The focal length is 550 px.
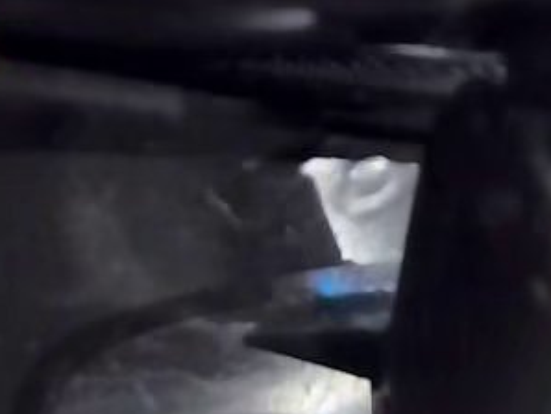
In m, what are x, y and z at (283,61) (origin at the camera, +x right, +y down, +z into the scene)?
(0.001, -0.016, 0.060)

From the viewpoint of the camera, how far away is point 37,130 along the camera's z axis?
66mm

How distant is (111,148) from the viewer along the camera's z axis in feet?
0.23

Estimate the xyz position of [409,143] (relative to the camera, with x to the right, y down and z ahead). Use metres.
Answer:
(0.018, -0.009, 0.073)

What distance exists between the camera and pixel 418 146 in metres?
0.07

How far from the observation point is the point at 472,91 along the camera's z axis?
54mm

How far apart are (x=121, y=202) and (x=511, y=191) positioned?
0.151 feet

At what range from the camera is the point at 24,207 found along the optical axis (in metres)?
0.07

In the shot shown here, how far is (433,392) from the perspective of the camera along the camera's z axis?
6.0 cm

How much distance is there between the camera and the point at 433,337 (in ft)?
0.20

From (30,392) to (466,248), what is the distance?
0.06 m

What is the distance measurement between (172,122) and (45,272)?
0.02 meters

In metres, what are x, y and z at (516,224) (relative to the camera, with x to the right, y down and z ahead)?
(0.021, 0.002, 0.048)

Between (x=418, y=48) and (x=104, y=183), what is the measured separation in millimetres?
41

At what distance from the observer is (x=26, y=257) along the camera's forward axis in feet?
0.23

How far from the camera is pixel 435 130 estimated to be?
6.0 cm

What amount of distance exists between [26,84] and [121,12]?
17mm

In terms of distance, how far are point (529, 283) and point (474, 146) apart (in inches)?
0.54
